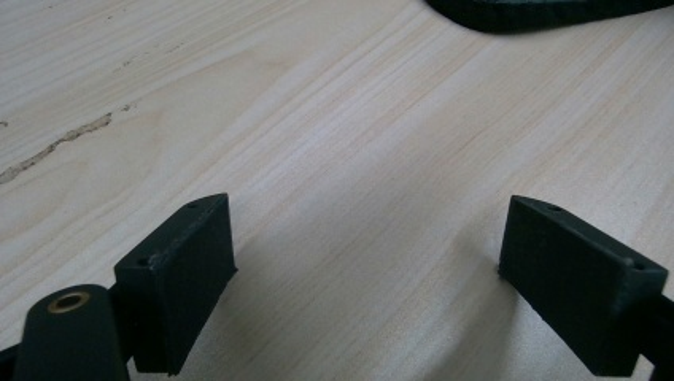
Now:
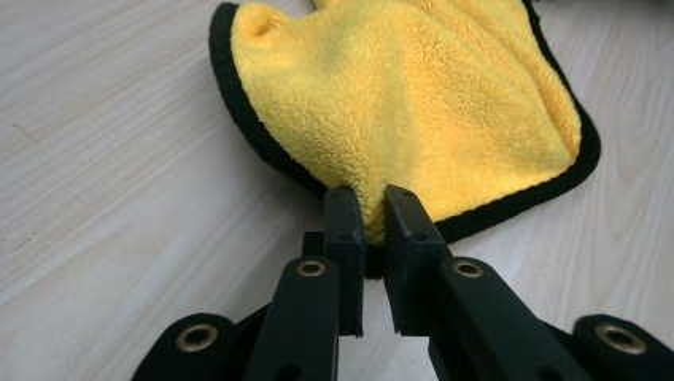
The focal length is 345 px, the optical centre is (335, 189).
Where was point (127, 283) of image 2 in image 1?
[259, 87]
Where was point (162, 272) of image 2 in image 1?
[291, 83]
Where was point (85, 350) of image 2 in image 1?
[219, 132]
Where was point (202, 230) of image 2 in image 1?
[330, 55]
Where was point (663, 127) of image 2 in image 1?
out of view
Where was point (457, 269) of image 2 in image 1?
on the gripper
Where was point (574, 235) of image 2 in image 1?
out of view
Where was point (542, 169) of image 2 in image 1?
out of view
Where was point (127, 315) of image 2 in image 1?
[257, 111]
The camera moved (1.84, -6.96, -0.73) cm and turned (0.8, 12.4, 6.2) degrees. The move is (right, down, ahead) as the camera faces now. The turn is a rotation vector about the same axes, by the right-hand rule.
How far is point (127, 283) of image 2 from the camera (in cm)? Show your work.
In image 1: (259, 87)
Lens distortion: small
Without the rotation = (259, 87) rotated by (-0.8, -12.4, -6.2) degrees = (164, 98)
Disparity in y = 98 - 283 = -185 px
Pixels from centre = 98 - 189 = -91 px
Depth = (focal length · move down - pixels from centre · move ahead) / disparity = (345 · (-6.96) - (-91) · (-0.73)) / (-185) = (-2401.2 - 66.43) / (-185) = -2467.63 / (-185) = 13.3 cm
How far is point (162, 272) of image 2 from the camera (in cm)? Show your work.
In image 1: (291, 83)
Lens distortion: small
Without the rotation = (291, 83) rotated by (-0.8, -12.4, -6.2) degrees = (200, 92)
Disparity in y = 92 - 272 = -180 px
Pixels from centre = 92 - 189 = -97 px
Depth = (focal length · move down - pixels from centre · move ahead) / disparity = (345 · (-6.96) - (-97) · (-0.73)) / (-180) = (-2401.2 - 70.81) / (-180) = -2472.01 / (-180) = 13.7 cm
